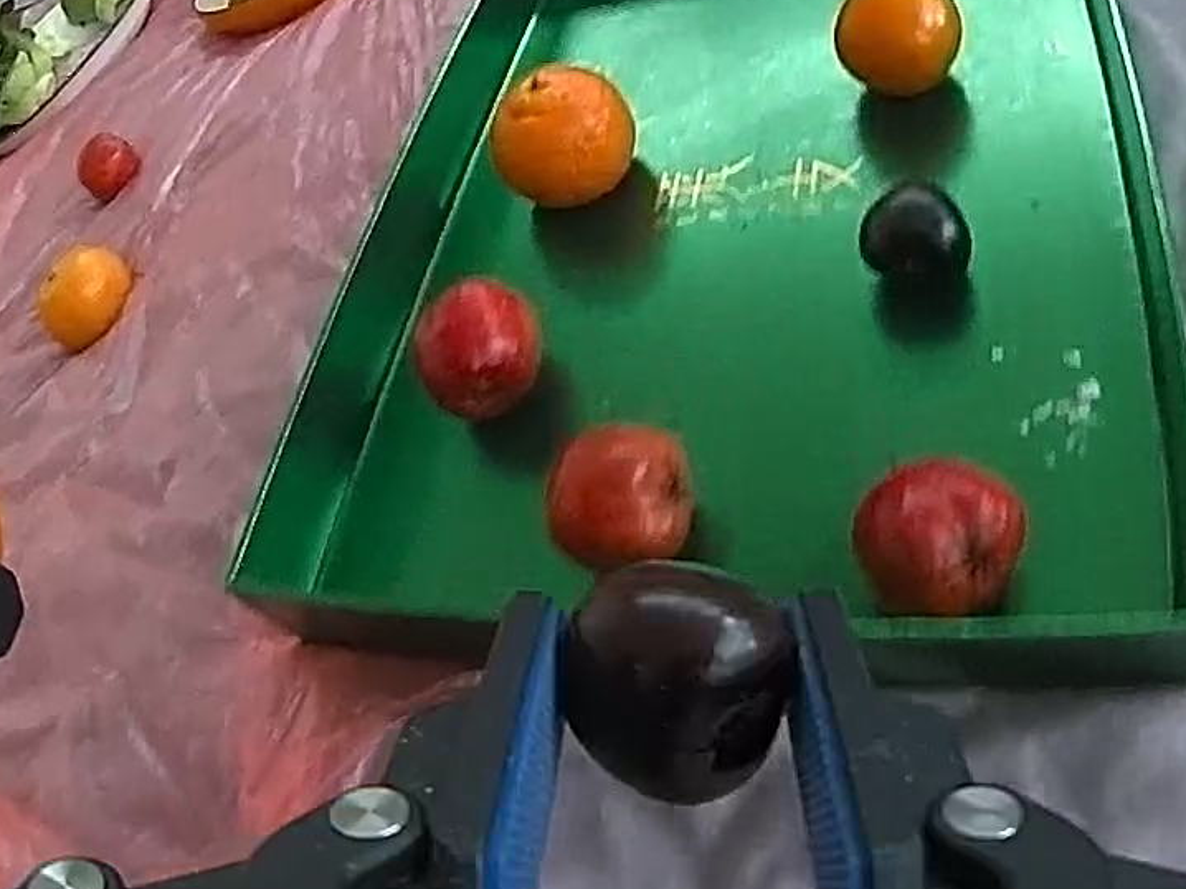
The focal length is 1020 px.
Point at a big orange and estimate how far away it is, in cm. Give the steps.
Position in the image: (562, 134)
Opposite edges: (488, 137), (636, 137)
Size in pixels = 636 - 488 = 148 px
Physical size ≈ 4.5 cm
Depth = focal length · physical size / size in pixels = 1020 · 4.5 / 148 = 31.0 cm
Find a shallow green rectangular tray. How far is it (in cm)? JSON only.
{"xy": [1140, 172], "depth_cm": 23.1}
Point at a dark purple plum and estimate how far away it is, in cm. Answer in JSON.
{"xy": [686, 679], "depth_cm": 10.3}
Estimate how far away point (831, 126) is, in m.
0.303
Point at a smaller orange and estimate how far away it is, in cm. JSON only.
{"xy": [896, 32], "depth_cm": 28.0}
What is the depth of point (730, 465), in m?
0.244
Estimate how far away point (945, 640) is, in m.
0.173
